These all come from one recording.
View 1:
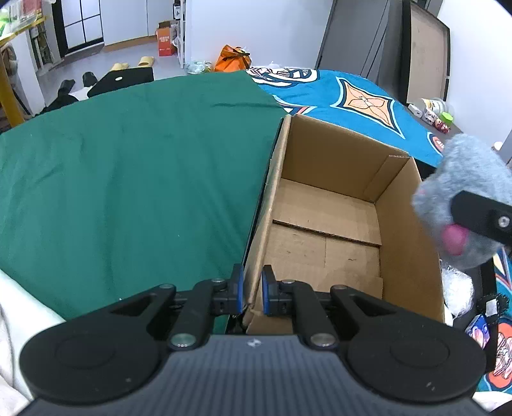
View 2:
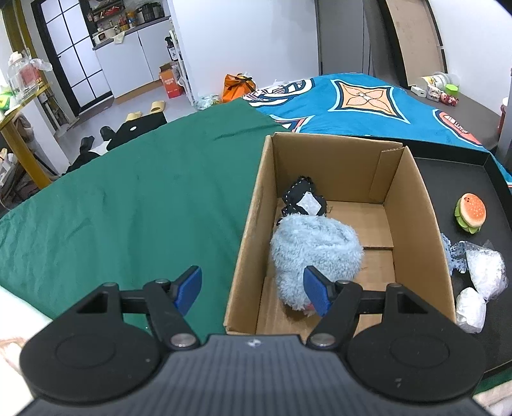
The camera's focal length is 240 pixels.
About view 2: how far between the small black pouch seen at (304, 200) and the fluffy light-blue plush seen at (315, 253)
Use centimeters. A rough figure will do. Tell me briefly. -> About 9 cm apart.
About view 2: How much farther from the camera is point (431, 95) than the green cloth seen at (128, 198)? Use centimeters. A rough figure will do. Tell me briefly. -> 13 cm farther.
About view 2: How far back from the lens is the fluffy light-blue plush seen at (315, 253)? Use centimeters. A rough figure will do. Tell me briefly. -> About 17 cm.
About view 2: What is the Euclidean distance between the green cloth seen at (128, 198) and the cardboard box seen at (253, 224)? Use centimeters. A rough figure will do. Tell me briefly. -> Straight line: 31 cm.
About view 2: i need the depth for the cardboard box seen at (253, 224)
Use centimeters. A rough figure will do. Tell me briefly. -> The camera is 17 cm from the cardboard box seen at (253, 224).
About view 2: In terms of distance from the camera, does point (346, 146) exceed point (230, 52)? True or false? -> False.
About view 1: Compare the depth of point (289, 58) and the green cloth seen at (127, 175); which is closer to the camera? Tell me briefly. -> The green cloth seen at (127, 175) is closer to the camera.
